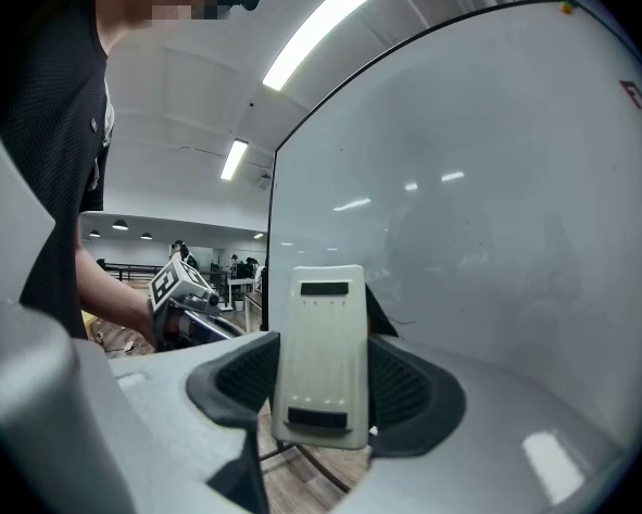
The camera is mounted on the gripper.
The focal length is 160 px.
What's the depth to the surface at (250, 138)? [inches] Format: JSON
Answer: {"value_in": 107}
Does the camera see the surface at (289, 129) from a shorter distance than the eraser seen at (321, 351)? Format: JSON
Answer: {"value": false}
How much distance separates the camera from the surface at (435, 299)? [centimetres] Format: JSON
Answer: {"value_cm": 21}
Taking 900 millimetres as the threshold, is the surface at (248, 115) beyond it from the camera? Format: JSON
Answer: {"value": true}
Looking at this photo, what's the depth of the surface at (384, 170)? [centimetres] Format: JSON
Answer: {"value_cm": 28}
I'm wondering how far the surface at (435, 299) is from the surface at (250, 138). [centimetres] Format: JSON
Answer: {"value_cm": 385}
